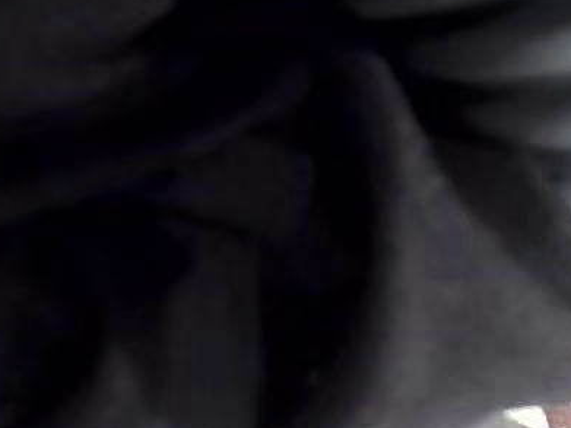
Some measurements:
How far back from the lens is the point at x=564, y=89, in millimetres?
54 mm.

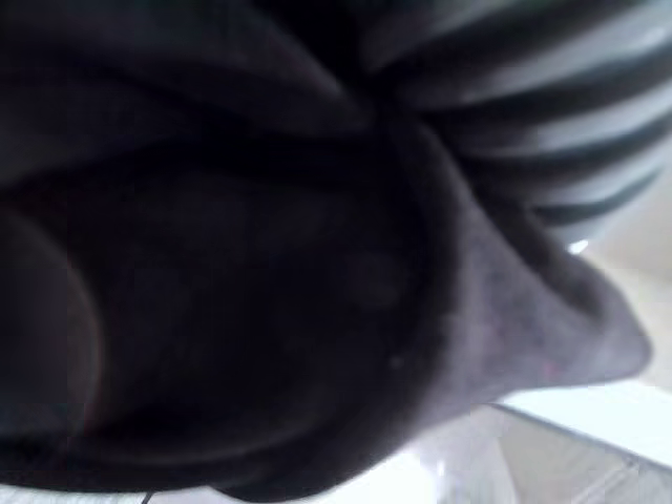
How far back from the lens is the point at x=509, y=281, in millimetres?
64 mm.

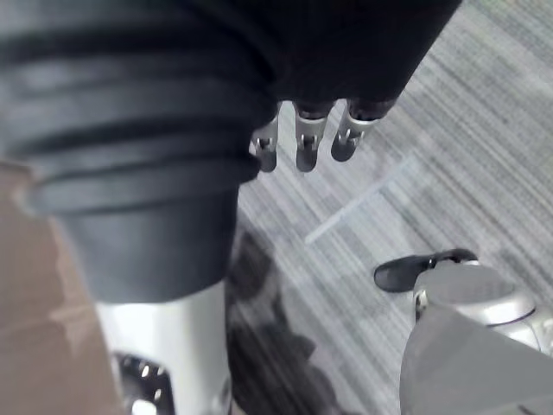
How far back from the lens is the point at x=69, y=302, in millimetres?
321 mm.

